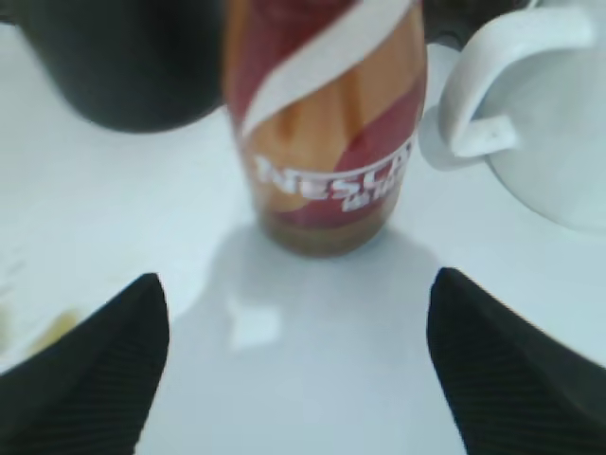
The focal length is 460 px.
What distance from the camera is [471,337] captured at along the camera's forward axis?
96mm

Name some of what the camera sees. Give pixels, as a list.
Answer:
- white mug [541,142]
- bottle [326,142]

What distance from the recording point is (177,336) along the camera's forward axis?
129mm

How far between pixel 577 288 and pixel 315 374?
0.081 metres

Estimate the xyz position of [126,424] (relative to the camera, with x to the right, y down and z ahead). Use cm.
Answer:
(-3.6, 4.4, 9.6)

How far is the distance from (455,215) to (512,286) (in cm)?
2.8

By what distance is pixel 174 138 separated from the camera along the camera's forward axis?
16.9cm

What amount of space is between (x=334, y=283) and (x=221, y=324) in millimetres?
35

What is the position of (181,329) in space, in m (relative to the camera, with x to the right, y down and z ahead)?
(-0.035, 0.033, 0.131)

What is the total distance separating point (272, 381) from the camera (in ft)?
0.405

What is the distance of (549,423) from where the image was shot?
0.068 meters

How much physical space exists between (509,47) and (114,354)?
104mm

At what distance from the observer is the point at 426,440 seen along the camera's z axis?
4.59 inches

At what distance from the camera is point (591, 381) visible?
7.2 centimetres

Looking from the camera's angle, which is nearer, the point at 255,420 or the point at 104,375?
the point at 104,375

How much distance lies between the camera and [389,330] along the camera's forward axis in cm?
13.1

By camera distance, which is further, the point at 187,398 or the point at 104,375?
the point at 187,398

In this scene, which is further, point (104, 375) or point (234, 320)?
point (234, 320)
